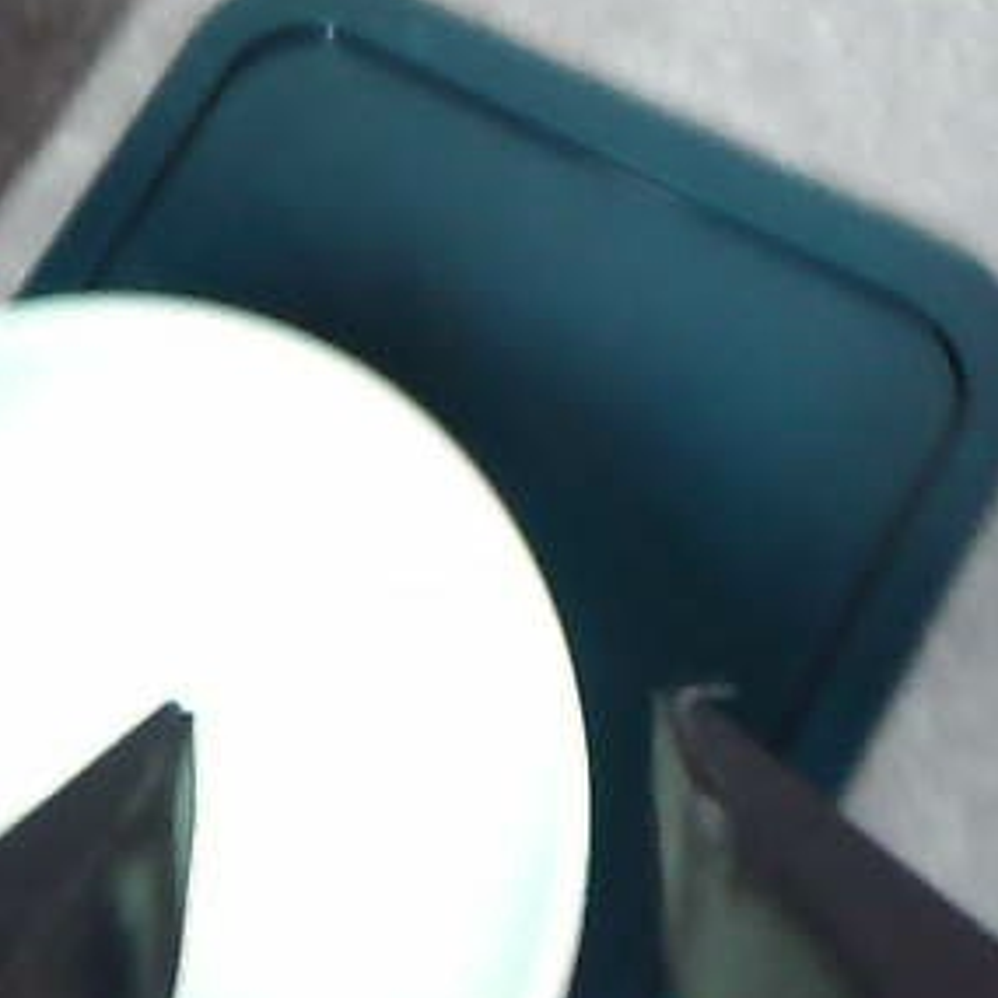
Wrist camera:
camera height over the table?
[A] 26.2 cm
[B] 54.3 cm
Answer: A
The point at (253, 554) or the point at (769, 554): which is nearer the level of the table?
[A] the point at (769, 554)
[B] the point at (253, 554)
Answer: A
